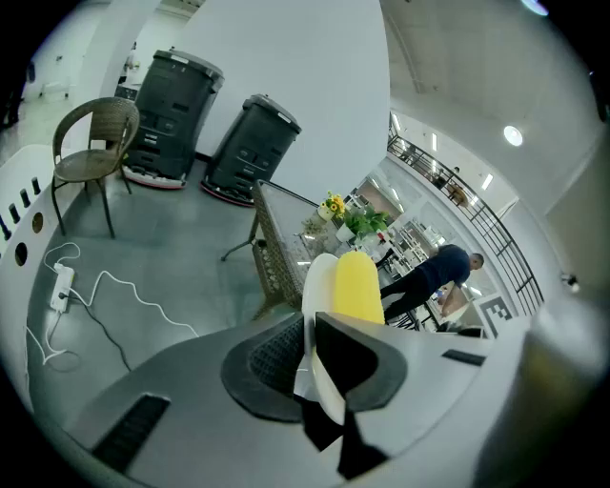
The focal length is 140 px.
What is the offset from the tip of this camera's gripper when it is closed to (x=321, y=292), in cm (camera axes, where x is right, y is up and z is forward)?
(0.5, 1.1, 1.2)

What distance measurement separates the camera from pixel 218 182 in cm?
121.5

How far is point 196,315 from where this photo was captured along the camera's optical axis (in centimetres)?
62.8

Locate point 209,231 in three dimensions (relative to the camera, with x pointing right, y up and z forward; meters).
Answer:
(-0.787, 0.102, 1.027)

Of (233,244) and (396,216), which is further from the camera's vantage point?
(396,216)

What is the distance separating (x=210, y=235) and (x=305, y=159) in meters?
2.015

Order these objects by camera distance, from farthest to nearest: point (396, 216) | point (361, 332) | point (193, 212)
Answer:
point (396, 216)
point (193, 212)
point (361, 332)

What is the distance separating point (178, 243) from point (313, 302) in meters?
1.111

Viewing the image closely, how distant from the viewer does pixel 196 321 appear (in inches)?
24.00

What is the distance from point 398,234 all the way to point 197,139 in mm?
5075

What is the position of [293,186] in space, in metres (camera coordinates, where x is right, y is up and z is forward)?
(-0.268, 1.094, 2.620)

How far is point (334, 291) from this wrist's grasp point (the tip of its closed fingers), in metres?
0.030

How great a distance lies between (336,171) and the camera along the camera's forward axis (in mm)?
2816

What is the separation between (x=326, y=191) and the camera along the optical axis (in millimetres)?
3181

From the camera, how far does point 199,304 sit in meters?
0.678

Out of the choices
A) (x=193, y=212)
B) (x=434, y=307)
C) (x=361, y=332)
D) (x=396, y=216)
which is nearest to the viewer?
(x=361, y=332)

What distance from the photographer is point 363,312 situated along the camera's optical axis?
12.0cm

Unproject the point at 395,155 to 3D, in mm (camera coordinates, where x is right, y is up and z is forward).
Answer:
(3311, 3326, 4450)

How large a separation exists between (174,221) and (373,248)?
133.5 cm

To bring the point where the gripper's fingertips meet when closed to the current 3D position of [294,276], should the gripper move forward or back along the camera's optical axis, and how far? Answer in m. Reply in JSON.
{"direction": "forward", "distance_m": 0.297}

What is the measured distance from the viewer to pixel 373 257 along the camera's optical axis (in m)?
0.625

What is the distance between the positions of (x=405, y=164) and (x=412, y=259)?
3.388m

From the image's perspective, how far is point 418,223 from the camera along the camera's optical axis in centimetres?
399.9

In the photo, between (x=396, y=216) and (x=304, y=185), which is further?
(x=396, y=216)

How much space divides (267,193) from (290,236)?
26.1 cm

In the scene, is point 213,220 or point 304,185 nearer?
point 213,220

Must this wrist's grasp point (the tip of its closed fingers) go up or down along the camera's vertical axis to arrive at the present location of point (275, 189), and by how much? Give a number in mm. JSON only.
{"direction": "up", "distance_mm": 354}
